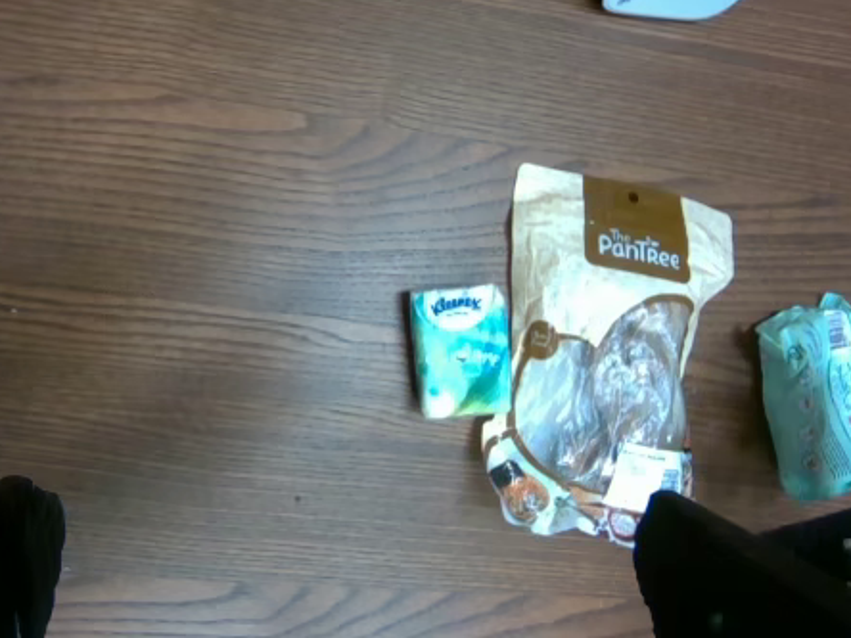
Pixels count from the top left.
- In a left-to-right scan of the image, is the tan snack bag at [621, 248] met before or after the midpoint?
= after
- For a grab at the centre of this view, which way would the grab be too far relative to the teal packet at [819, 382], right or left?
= left
